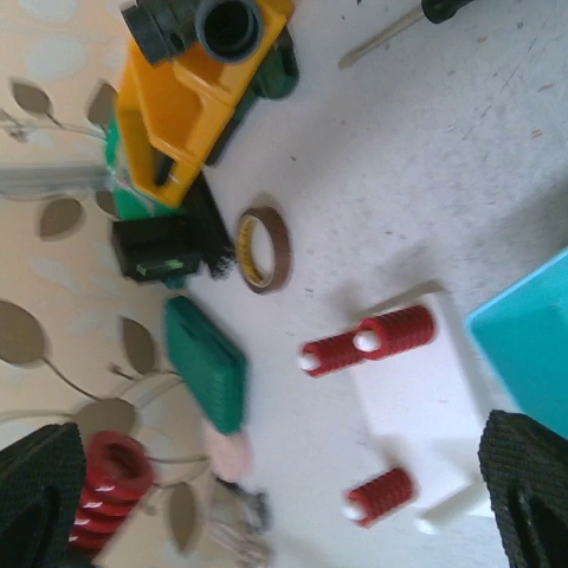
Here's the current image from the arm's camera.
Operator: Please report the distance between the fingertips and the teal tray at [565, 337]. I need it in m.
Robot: It's 0.227m.
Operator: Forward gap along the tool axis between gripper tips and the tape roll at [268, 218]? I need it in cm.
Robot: 40.4cm in the pointing direction.
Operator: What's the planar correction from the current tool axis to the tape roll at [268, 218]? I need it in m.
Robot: Shift 0.009m left and 0.090m down.
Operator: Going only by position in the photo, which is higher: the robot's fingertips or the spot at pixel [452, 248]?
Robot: In the photo, the spot at pixel [452, 248] appears higher than the robot's fingertips.
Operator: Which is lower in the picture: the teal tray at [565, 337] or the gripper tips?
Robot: The gripper tips are lower in the picture.
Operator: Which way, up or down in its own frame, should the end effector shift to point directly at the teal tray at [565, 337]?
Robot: You'd move down.
